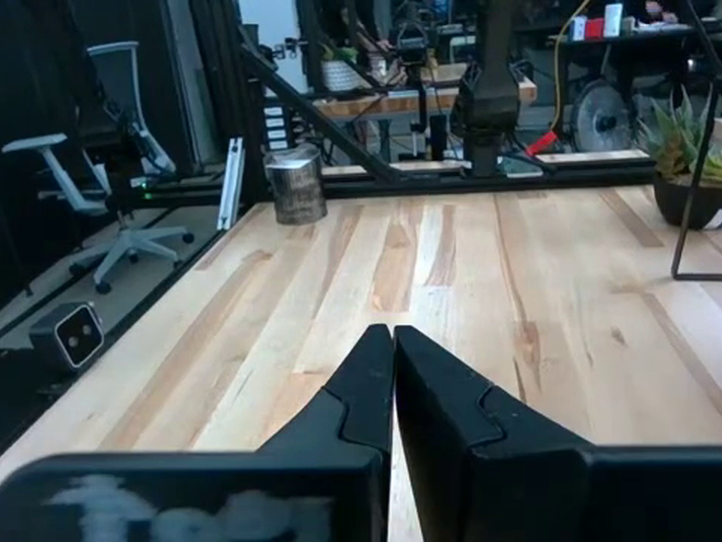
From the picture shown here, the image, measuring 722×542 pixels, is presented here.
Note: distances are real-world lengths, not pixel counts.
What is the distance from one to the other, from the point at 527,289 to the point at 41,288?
2.93 m

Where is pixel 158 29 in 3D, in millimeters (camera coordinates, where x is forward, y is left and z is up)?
(3364, 1417, 1692)

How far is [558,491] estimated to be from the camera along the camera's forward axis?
1.65 inches

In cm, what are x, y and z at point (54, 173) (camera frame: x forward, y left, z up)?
(234.6, 149.7, 47.5)

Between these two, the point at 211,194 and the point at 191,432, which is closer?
the point at 191,432

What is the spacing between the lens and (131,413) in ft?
1.22

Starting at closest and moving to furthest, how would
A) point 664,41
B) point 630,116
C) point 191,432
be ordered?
point 191,432
point 630,116
point 664,41

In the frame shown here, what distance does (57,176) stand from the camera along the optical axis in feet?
7.71

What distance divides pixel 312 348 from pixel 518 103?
0.47 meters

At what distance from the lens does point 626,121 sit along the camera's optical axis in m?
3.19

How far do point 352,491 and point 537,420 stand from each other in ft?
0.13

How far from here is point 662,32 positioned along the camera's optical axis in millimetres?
3555

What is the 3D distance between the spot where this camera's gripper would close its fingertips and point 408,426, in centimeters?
2.1

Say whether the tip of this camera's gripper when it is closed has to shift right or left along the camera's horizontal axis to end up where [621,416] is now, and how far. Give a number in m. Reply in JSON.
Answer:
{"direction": "right", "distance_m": 0.162}

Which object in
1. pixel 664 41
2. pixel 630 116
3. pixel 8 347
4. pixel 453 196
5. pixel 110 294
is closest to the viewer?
pixel 453 196

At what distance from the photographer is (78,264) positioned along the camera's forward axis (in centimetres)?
285.2

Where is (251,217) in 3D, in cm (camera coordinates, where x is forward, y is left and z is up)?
(73.5, 16.5, 8.1)

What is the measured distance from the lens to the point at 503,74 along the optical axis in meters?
0.65

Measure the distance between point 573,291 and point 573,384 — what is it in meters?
0.14

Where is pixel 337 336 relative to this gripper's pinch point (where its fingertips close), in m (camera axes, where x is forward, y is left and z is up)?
(0.327, 0.030, -0.040)

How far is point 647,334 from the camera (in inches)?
15.48

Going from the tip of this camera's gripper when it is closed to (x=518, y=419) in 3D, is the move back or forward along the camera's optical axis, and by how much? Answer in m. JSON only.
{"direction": "back", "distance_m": 0.044}

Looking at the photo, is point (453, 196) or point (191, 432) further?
point (453, 196)

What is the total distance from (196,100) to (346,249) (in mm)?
3603

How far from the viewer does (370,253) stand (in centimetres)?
58.3

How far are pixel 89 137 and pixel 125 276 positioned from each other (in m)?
2.10
